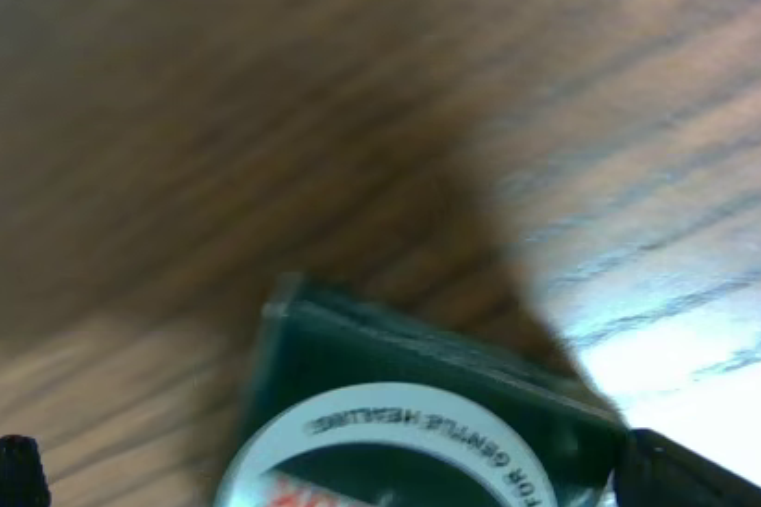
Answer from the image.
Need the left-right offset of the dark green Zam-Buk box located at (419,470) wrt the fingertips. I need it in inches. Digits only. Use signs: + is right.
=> 0.7
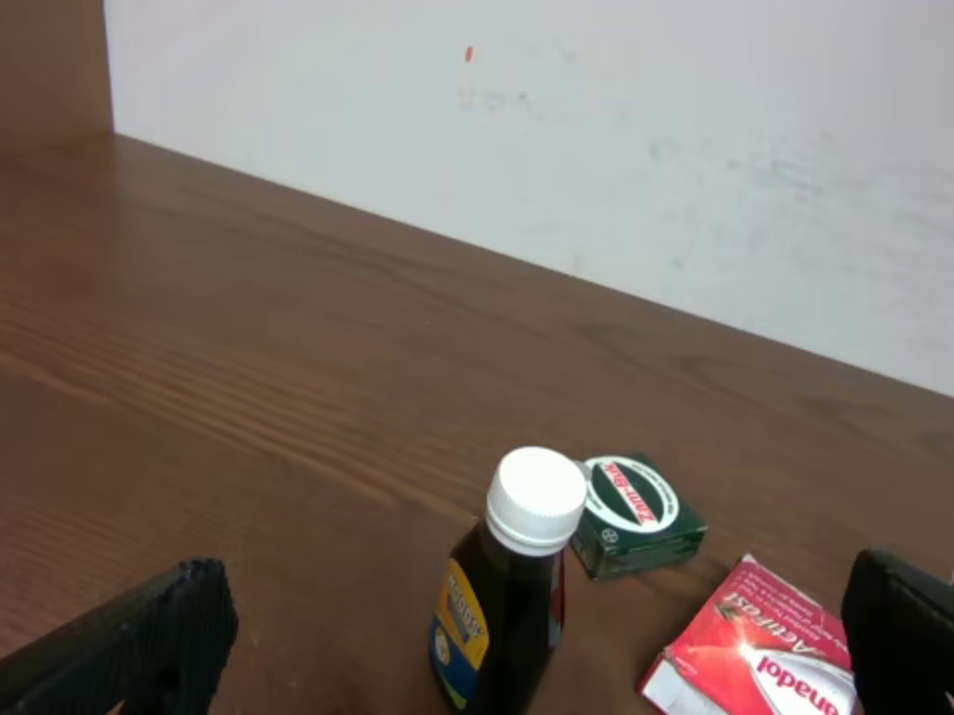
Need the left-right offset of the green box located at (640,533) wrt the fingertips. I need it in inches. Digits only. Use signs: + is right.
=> 2.3
